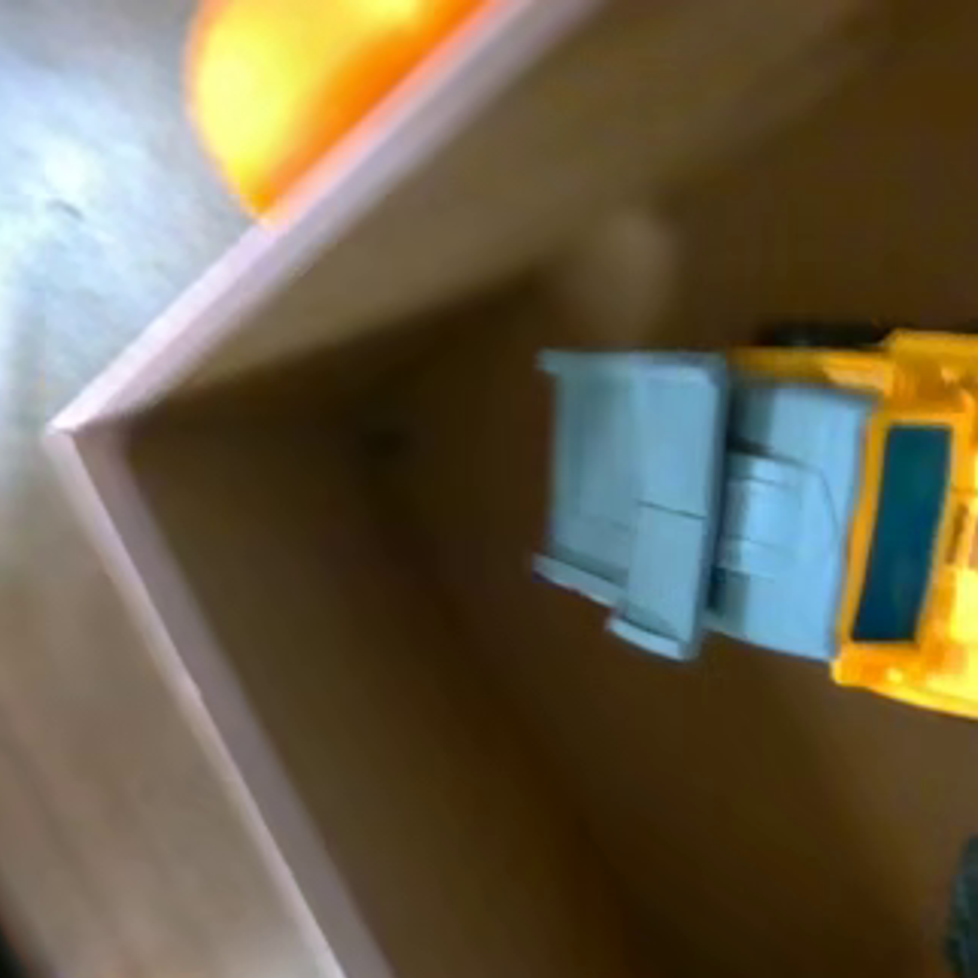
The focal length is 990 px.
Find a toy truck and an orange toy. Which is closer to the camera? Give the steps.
Toy truck: pixel (903, 502), depth ≈ 13.9 cm
Orange toy: pixel (296, 62), depth ≈ 19.6 cm
Compare the depths: 13.9 < 19.6
Closer: toy truck
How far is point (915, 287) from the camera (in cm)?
20.3
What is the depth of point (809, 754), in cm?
22.7
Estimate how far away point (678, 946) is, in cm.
24.9
